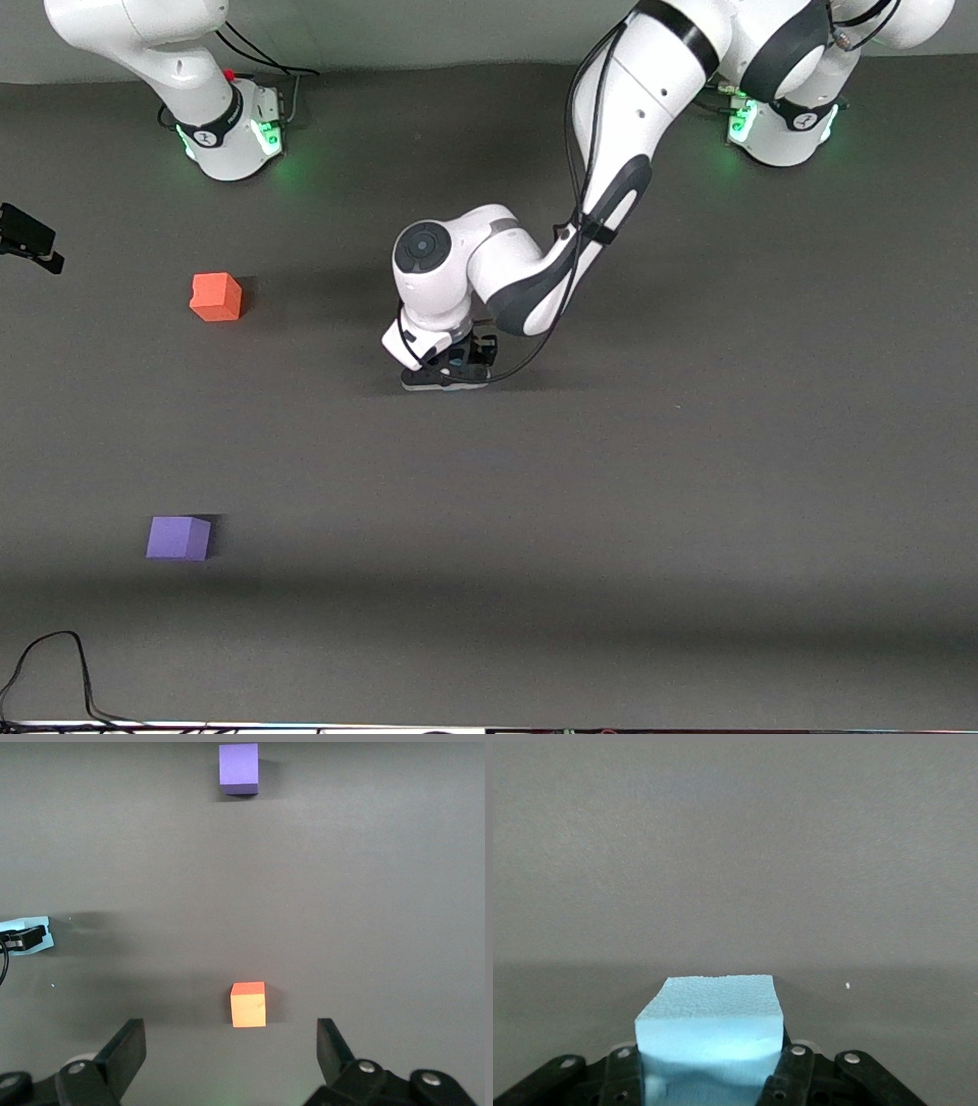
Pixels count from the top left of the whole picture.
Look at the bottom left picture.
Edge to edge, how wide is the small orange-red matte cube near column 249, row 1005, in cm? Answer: ~6cm
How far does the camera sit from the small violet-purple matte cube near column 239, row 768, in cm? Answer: ~47cm
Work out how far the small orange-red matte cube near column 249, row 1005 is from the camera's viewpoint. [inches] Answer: ~21in
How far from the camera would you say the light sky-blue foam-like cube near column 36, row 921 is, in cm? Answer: ~56cm
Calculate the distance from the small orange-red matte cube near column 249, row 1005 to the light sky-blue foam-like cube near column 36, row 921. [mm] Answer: ~441mm
